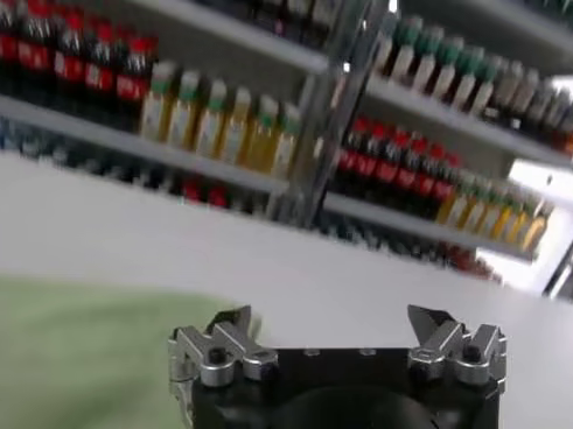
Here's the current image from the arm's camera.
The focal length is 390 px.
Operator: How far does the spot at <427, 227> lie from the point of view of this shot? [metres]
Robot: Roughly 1.243 m from the viewpoint.
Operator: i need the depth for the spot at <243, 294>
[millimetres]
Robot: About 398 mm.
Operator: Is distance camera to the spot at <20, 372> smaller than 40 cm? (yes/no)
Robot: yes
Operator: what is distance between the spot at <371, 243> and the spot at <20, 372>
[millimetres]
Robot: Roughly 1160 mm in a straight line.
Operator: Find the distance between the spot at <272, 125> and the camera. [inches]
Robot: Estimated at 43.0 in.
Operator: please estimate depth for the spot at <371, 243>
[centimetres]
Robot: Roughly 130.6 cm from the viewpoint.
